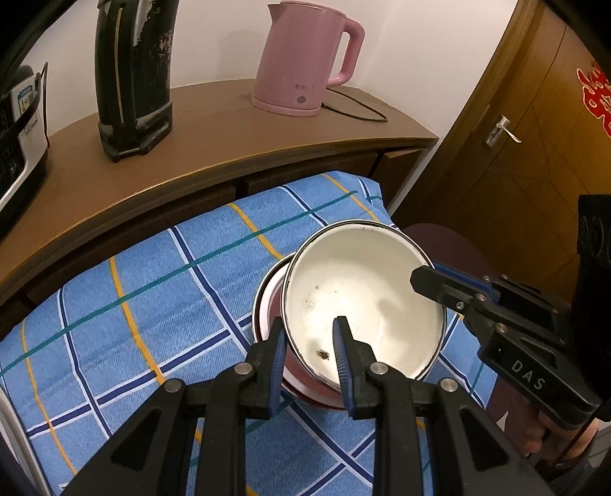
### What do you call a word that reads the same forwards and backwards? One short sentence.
It's called a palindrome.

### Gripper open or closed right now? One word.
Open

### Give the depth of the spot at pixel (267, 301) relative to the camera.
About 145 mm

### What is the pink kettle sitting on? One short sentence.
The pink kettle is on a brown wooden surface.

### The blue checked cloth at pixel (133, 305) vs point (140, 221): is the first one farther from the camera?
No

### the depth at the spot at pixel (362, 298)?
About 169 mm

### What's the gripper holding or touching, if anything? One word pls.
Bowl

